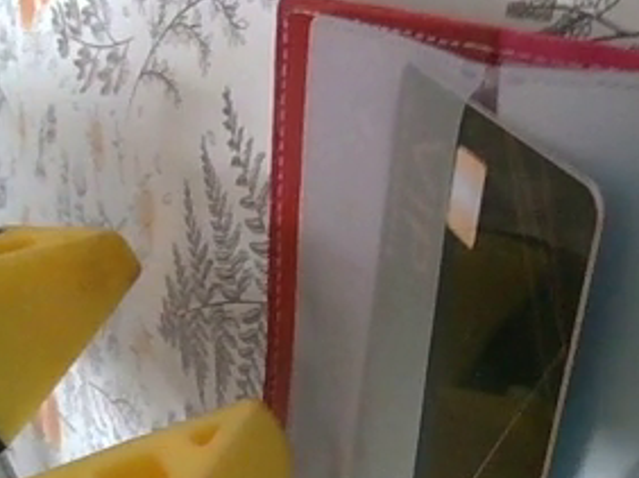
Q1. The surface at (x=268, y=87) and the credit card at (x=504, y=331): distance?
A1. 9.6 centimeters

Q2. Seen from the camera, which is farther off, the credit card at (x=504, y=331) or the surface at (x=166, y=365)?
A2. the surface at (x=166, y=365)

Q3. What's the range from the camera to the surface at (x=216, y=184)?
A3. 22.3 centimeters

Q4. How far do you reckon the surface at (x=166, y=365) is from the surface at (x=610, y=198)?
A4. 18.9 centimeters

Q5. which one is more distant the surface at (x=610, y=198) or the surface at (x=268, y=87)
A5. the surface at (x=268, y=87)

